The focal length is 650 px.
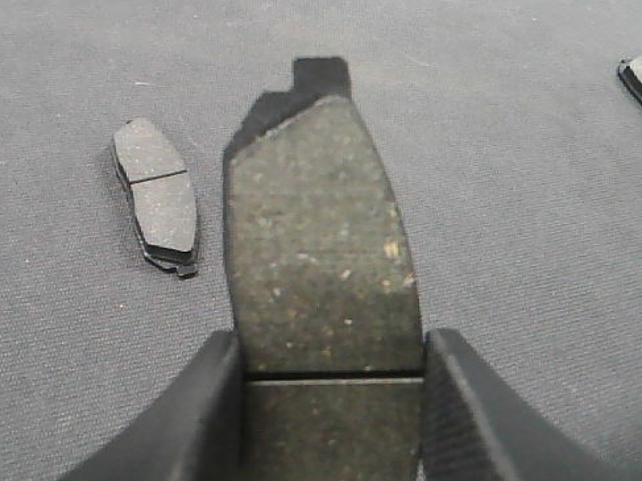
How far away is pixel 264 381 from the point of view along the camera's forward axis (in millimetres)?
111

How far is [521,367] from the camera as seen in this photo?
13.68 inches

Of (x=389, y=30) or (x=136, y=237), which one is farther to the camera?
(x=389, y=30)

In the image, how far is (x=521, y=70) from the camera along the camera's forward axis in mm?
506

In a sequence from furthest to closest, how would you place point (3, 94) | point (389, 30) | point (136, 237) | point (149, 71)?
point (389, 30) → point (149, 71) → point (3, 94) → point (136, 237)

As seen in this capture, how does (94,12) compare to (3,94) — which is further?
(94,12)

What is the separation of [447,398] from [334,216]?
3.4 centimetres

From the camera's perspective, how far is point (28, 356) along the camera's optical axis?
0.999 feet

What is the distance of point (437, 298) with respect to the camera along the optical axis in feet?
1.19

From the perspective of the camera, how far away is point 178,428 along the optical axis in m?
0.08

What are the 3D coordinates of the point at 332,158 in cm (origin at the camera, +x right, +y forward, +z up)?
(0.2, 11.0, 1.4)

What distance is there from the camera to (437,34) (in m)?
0.52

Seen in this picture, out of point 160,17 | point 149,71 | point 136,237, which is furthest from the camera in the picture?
point 160,17

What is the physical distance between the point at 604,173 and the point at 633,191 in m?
0.02

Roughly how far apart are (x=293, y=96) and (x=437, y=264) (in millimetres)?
275

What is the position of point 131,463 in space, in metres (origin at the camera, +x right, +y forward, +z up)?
(-0.022, 0.076, -0.025)

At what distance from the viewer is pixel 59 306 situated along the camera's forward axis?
12.66 inches

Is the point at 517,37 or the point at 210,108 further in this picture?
the point at 517,37

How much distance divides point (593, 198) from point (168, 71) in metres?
0.30

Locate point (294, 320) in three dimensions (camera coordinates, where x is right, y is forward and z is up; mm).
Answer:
(-4, 110, -14)

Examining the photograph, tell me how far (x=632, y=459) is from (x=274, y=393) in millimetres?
295

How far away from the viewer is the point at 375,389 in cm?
11.1
